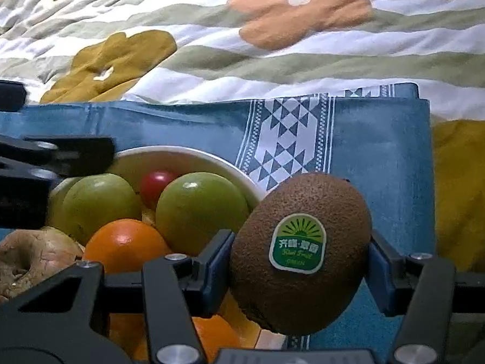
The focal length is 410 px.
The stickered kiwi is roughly 4 cm across.
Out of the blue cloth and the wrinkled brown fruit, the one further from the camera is the blue cloth.
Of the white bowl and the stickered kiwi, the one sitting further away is the white bowl.
